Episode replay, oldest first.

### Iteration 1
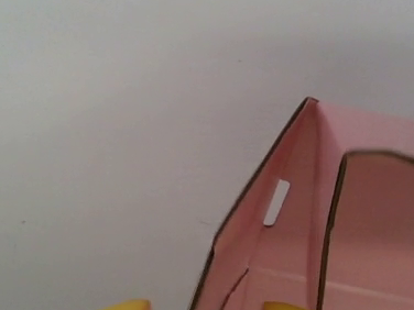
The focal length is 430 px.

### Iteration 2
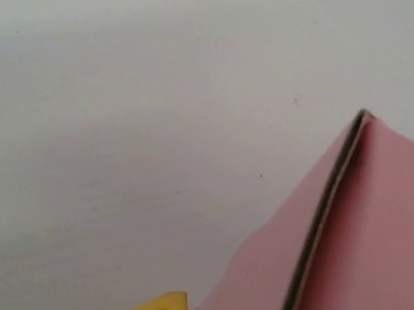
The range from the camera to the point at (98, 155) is 15.5 cm.

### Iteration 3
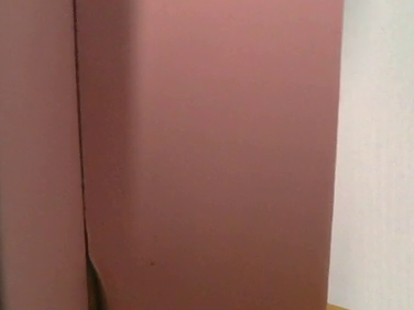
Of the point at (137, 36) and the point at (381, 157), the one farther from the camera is the point at (381, 157).
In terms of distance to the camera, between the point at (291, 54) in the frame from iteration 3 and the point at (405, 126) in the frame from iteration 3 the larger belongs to the point at (405, 126) in the frame from iteration 3.
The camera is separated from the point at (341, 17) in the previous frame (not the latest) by 21.8 cm.
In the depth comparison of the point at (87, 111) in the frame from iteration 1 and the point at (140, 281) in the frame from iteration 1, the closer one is the point at (140, 281) in the frame from iteration 1.
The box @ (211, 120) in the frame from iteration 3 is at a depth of 6.6 cm.
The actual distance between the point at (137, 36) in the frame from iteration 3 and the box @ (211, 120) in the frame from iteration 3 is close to 1.6 cm.
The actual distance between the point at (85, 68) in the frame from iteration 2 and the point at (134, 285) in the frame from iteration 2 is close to 8.8 cm.
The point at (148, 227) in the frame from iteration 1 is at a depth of 21.7 cm.
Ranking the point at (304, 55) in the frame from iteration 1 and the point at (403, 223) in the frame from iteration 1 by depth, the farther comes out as the point at (304, 55) in the frame from iteration 1.
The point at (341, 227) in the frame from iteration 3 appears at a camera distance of 23.5 cm.
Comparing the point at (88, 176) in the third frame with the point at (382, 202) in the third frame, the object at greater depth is the point at (382, 202) in the third frame.
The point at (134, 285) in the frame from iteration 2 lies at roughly 13.7 cm from the camera.
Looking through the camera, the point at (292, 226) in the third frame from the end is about 20.4 cm away.
